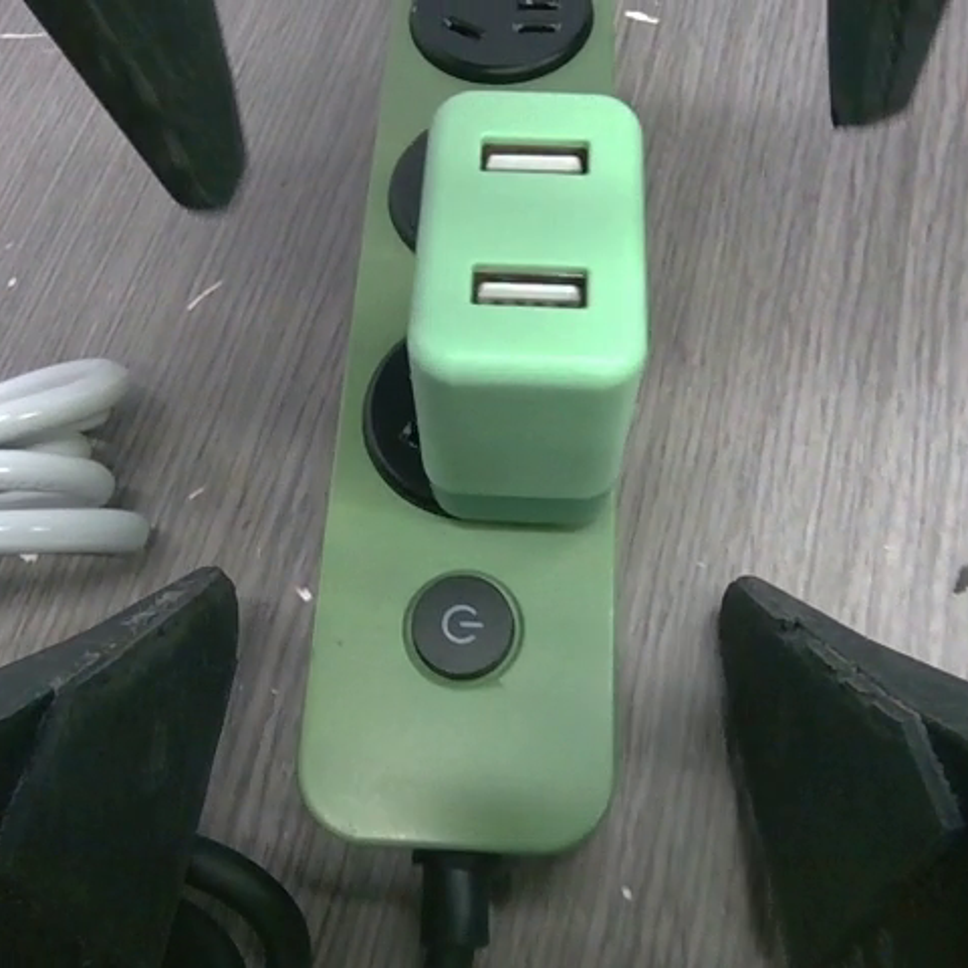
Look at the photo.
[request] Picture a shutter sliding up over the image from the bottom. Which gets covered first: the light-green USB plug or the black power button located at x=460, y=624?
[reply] the black power button
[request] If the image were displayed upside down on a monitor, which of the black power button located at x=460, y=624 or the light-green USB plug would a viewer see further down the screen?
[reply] the light-green USB plug
